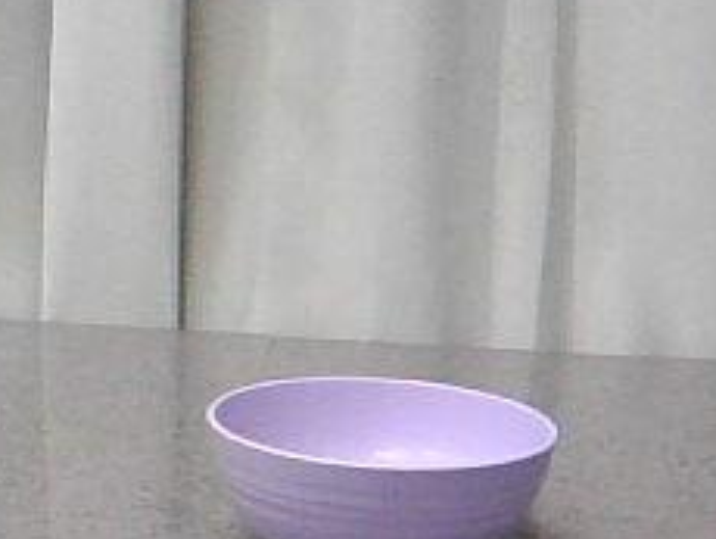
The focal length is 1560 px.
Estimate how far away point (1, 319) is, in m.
1.039
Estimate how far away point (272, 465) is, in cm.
54.6
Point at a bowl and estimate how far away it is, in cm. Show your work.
Pixel: (381, 475)
Endpoints: (228, 479), (543, 479)
Apparent size = 543 - 228 = 315 px
Physical size ≈ 11.4 cm
Distance = focal length * physical size / apparent size = 1560 * 11.4 / 315 = 56.5 cm
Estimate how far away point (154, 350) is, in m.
0.962
